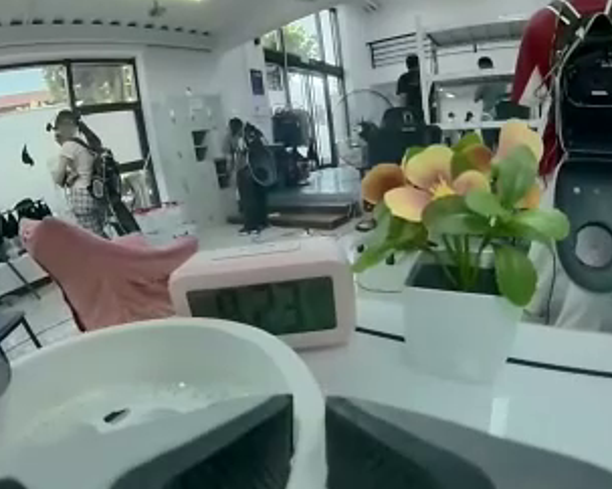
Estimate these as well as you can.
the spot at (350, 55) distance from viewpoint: 446.3 centimeters.
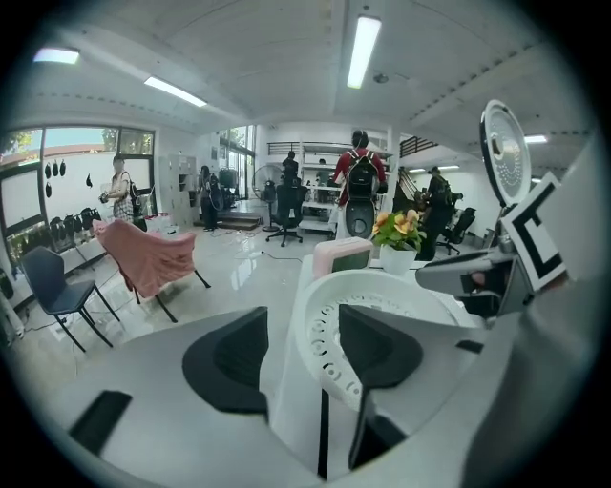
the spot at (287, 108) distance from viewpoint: 253.2 centimeters.
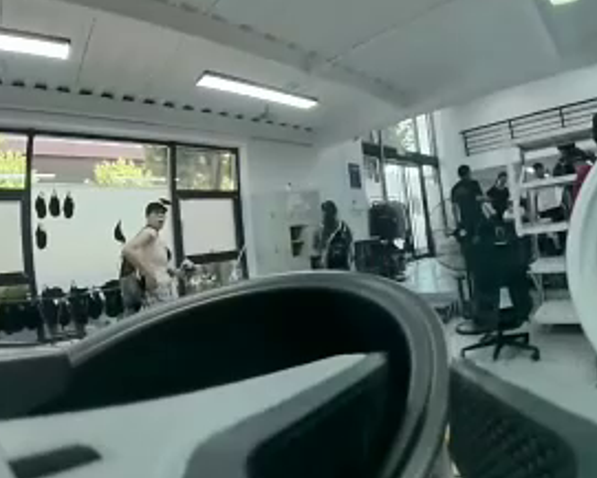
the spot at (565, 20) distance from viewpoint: 189.5 centimeters.
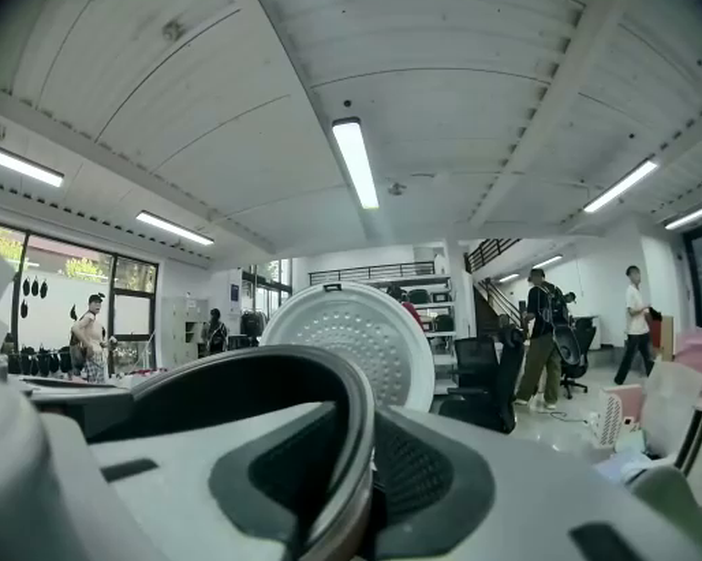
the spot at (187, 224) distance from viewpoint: 275.5 centimeters.
